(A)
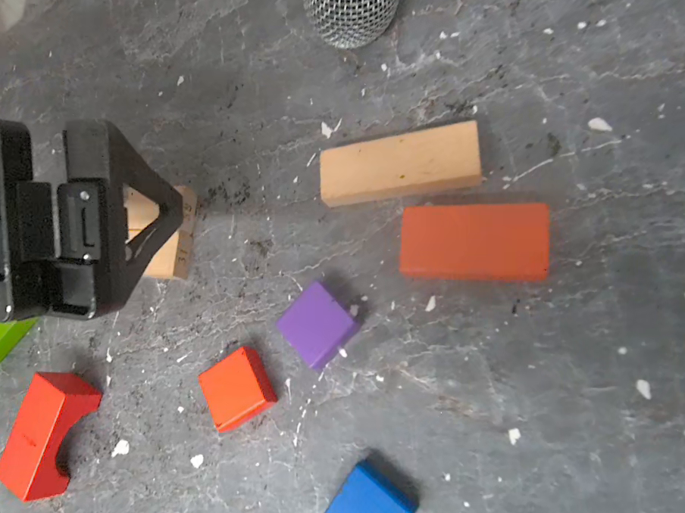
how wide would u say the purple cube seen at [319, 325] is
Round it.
Somewhere near 0.03 meters.

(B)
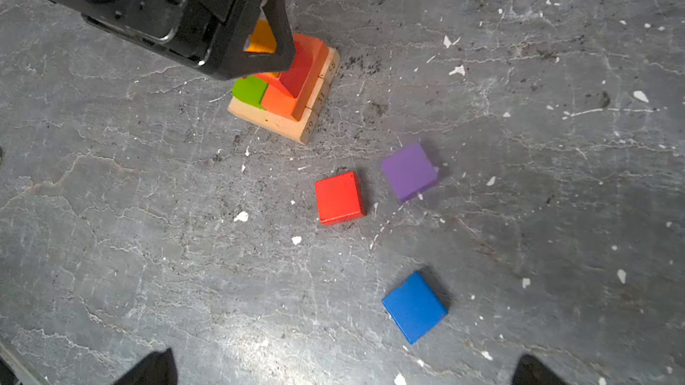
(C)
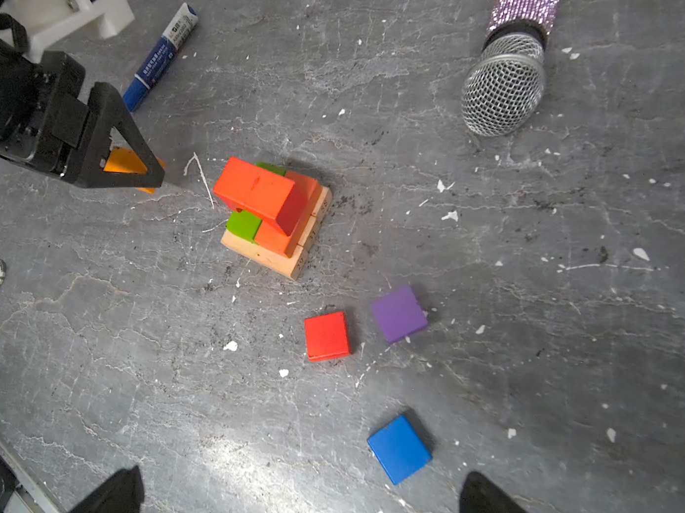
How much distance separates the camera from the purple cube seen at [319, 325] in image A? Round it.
Around 0.24 meters.

